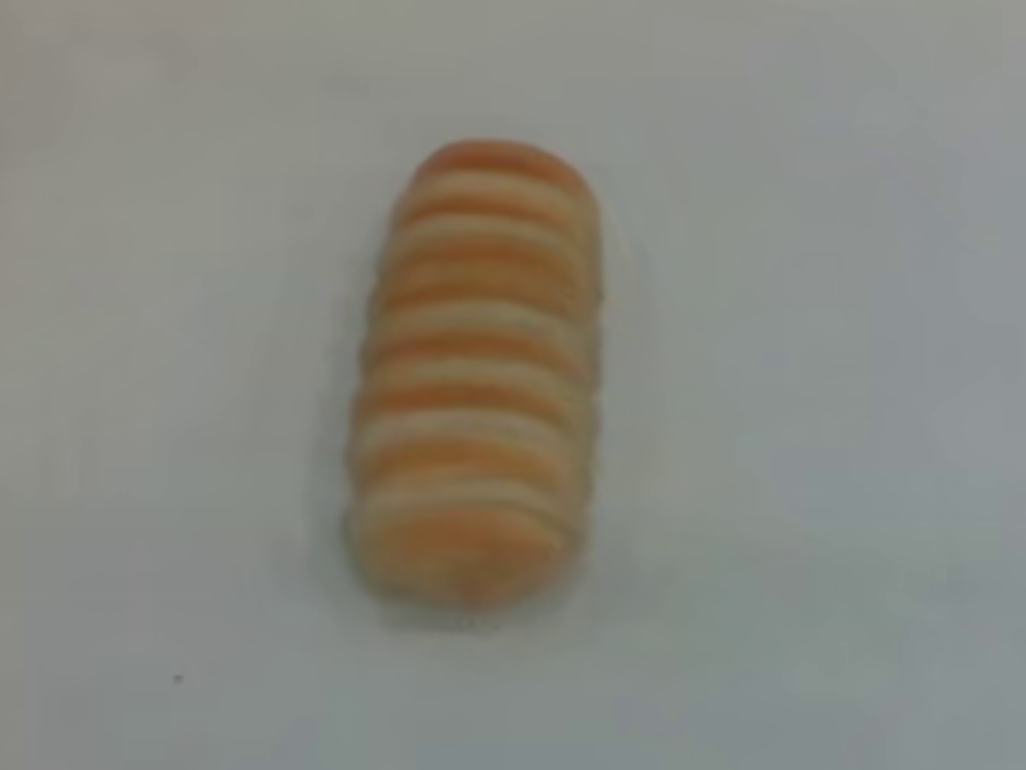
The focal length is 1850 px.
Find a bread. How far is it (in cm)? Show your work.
Position in the image: (471, 444)
Opposite edges: (363, 368), (594, 382)
Size in pixels = √((594 - 363)² + (382 - 368)²) = 231 px
Actual size ≈ 6.1 cm
Distance from the camera = focal length · actual size / size in pixels = 1850 · 6.1 / 231 = 48.9 cm
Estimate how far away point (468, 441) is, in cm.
46.4
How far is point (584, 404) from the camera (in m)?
0.486
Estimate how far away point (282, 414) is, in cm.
51.4
